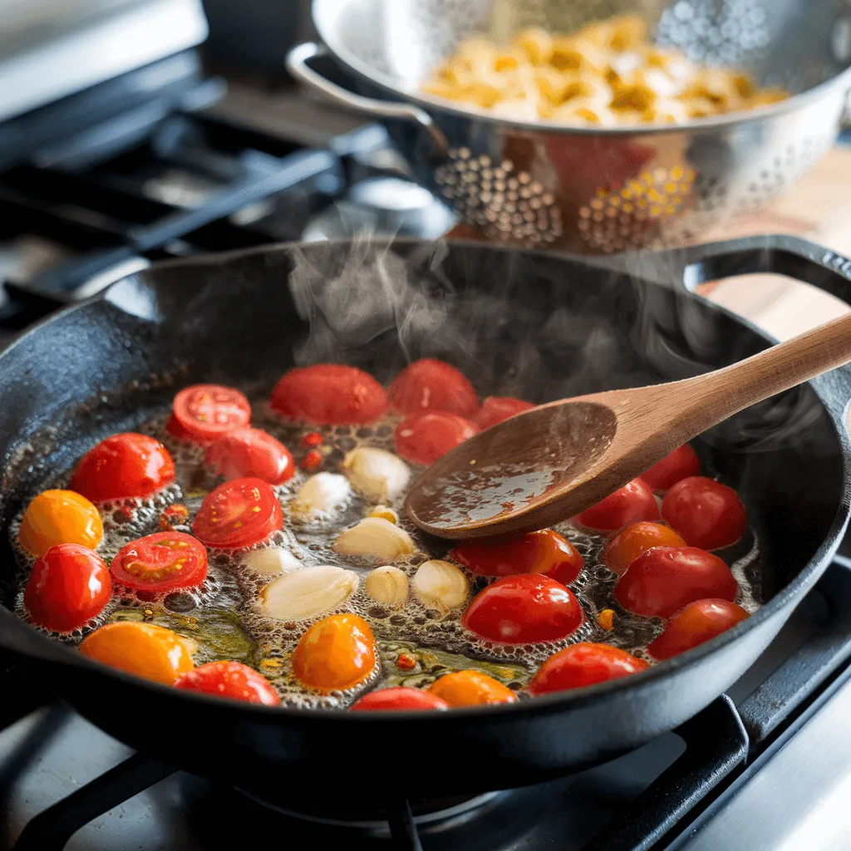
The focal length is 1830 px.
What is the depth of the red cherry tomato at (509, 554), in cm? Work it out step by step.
Edge pixels: (452, 549), (584, 563)
Physical size ~ 3.8 cm
Size in the image = sqrt((584 - 452)**2 + (563 - 549)**2) = 133 px
Depth = focal length * physical size / size in the image = 1830 * 3.8 / 133 = 52.3 cm
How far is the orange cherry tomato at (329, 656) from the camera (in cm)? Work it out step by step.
Edge pixels: (292, 660), (376, 659)
Physical size ~ 2.2 cm
Size in the image = sqrt((376 - 292)**2 + (660 - 659)**2) = 84 px
Depth = focal length * physical size / size in the image = 1830 * 2.2 / 84 = 47.9 cm
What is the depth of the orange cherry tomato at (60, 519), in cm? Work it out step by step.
Edge pixels: (20, 526), (103, 526)
Physical size ~ 2.4 cm
Size in the image = 103 - 20 = 83 px
Depth = focal length * physical size / size in the image = 1830 * 2.4 / 83 = 52.9 cm
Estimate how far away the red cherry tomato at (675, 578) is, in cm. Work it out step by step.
Edge pixels: (614, 597), (729, 568)
Physical size ~ 3.3 cm
Size in the image = sqrt((729 - 614)**2 + (597 - 568)**2) = 119 px
Depth = focal length * physical size / size in the image = 1830 * 3.3 / 119 = 50.7 cm
